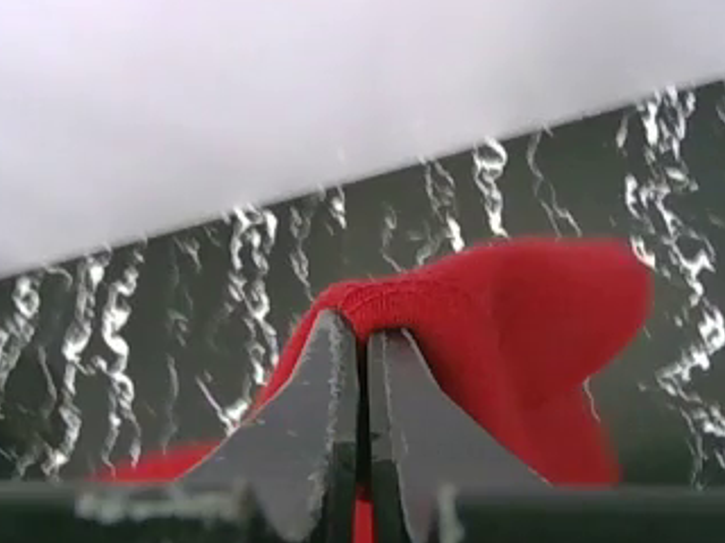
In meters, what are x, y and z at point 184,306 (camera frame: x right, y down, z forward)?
(-0.152, 0.029, 0.767)

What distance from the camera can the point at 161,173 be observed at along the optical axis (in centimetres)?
73.9

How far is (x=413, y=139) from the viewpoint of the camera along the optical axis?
0.72 m

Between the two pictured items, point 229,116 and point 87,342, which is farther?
point 87,342

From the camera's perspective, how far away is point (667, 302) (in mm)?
612

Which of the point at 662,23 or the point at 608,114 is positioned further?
the point at 608,114

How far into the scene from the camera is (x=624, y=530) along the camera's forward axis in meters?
0.03

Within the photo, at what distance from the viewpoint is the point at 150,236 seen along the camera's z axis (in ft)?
2.69

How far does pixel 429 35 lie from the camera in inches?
24.41

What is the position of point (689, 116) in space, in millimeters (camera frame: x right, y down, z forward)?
(252, -120, 673)

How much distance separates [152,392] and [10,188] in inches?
8.23

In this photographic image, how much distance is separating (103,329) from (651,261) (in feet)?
1.53

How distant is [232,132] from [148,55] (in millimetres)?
102

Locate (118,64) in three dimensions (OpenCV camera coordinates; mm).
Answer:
(-173, -148, 625)

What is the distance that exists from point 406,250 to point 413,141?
3.58 inches

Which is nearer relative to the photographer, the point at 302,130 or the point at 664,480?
the point at 664,480

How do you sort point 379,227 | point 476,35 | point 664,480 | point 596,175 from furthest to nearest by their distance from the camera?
1. point 379,227
2. point 596,175
3. point 476,35
4. point 664,480

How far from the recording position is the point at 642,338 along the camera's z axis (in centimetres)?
60.7

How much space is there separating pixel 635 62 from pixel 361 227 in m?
0.25

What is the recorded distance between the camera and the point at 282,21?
600 millimetres

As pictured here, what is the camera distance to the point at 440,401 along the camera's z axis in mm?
104

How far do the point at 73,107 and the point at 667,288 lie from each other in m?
0.45

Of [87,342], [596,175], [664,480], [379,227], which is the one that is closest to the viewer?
[664,480]
